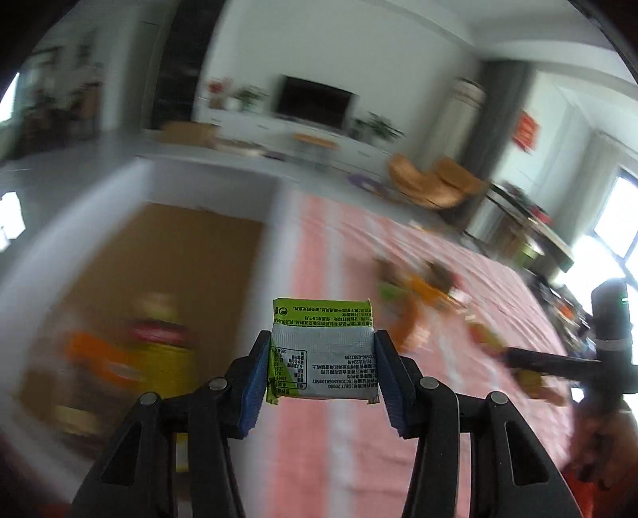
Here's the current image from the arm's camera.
| depth of the open box at 159,279 | 0.282 meters |
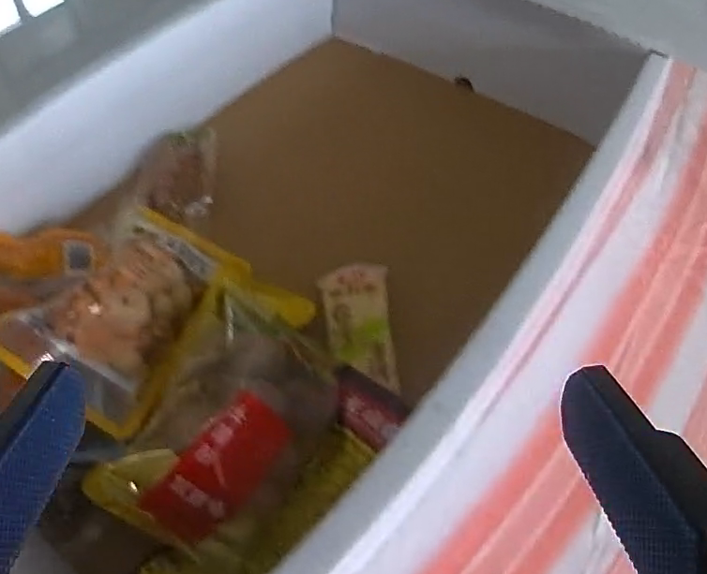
| depth of pixel 579,75 | 0.361 meters |
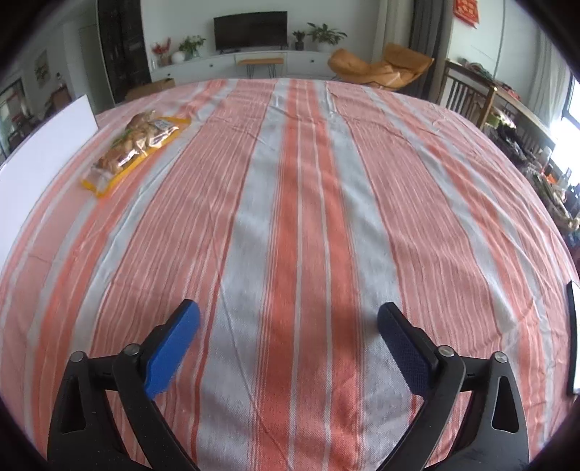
| depth of the striped cloth at 297,203 | 0.168 meters |
